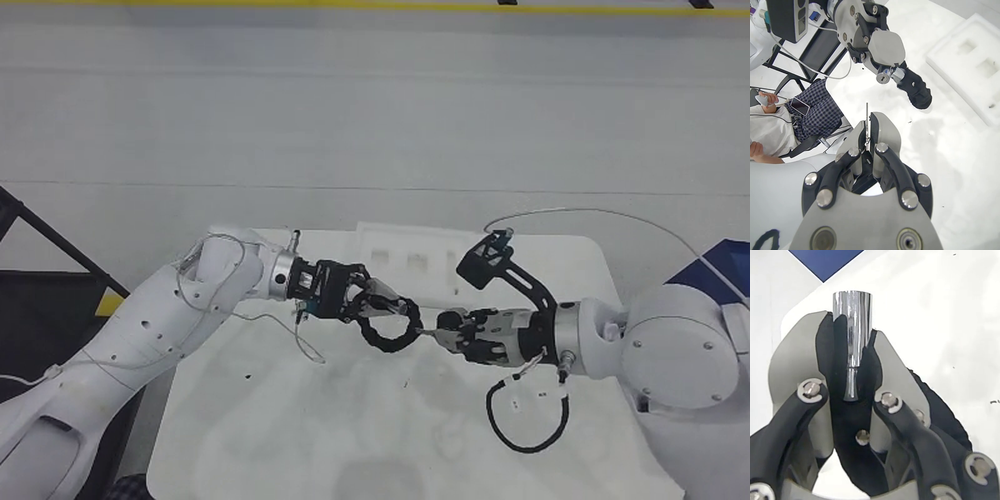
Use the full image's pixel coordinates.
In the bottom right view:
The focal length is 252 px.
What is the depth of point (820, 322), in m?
0.107
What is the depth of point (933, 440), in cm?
7.5
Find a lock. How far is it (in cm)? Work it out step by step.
Location: (851, 328)
Edges: (852, 290), (852, 400)
Size in the image = 400 - 290 = 110 px
Actual size ≈ 4.9 cm
Distance from the camera = focal length * actual size / size in the image = 252 * 4.9 / 110 = 11.2 cm
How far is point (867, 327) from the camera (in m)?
0.113
